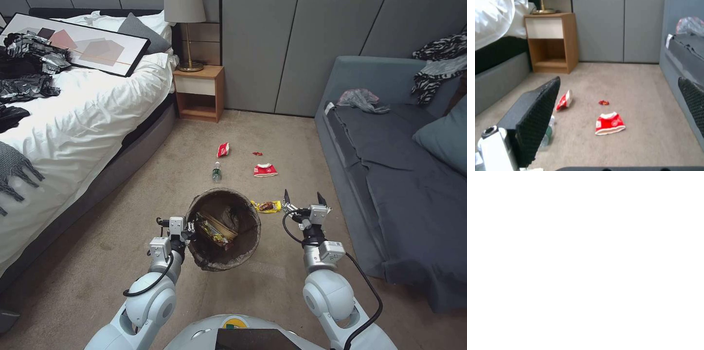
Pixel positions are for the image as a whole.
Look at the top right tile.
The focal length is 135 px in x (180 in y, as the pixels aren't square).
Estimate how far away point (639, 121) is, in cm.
80.6
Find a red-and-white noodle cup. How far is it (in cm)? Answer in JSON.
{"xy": [610, 122], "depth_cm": 75.4}
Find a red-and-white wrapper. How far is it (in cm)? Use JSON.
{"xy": [565, 99], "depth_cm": 90.4}
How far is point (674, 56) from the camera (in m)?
0.94
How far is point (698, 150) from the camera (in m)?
0.62
